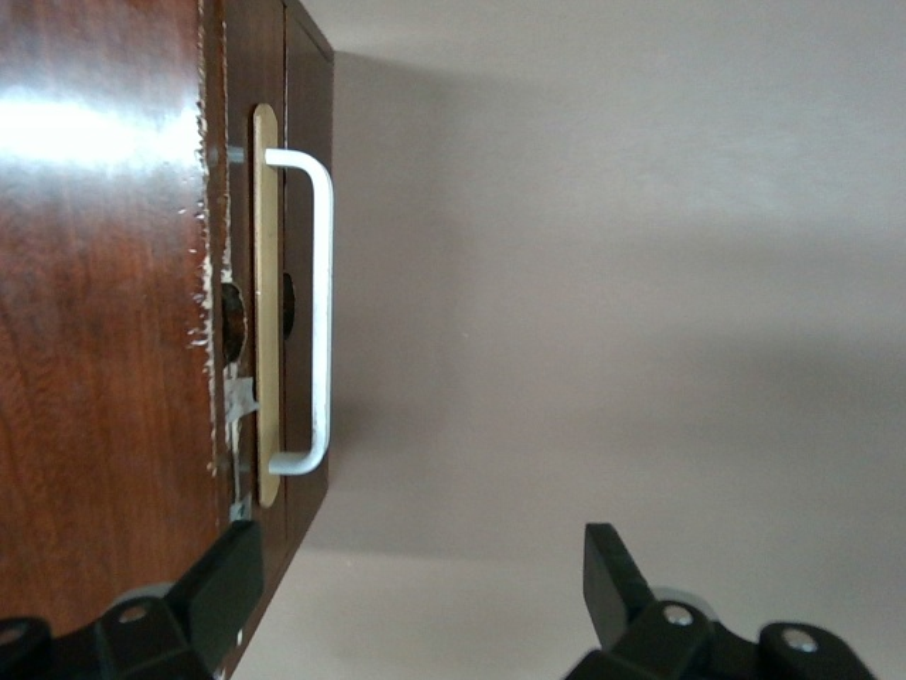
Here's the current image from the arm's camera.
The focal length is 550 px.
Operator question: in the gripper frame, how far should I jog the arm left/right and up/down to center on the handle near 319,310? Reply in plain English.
It's 61 mm left and 70 mm up in the gripper's frame.
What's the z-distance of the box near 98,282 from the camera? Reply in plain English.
219 mm from the camera.
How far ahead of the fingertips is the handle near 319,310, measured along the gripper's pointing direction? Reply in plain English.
124 mm forward.
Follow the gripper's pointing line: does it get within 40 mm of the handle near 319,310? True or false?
False
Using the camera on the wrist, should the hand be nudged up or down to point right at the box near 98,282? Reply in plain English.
The answer is up.
